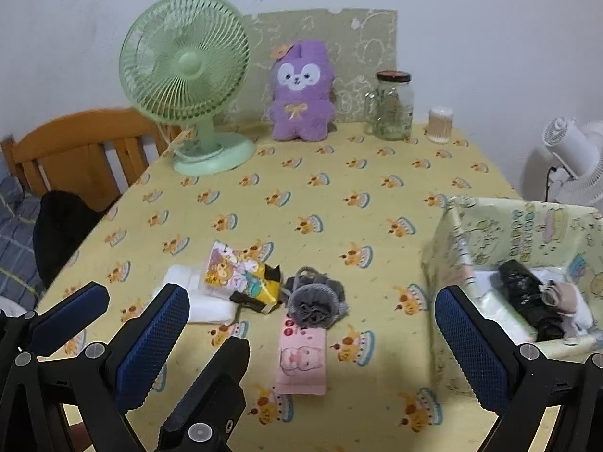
(1) If this picture were projected onto a translucent screen, which side would the green desk fan be on for someone watching from behind it: right or left?
Options: left | right
Solution: right
(2) Which half of the picture (right or left) would you mask so that the green desk fan stays visible?
Options: right | left
Solution: right
(3) If the green desk fan were perfectly sharp in this shot, would any blur on the purple plush come from it being behind the focus or in front of the focus?
Options: behind the focus | in front of the focus
Solution: behind the focus
(4) A robot reported the purple plush as the more distant object compared with the green desk fan. Was that report accurate?
Options: no | yes
Solution: yes
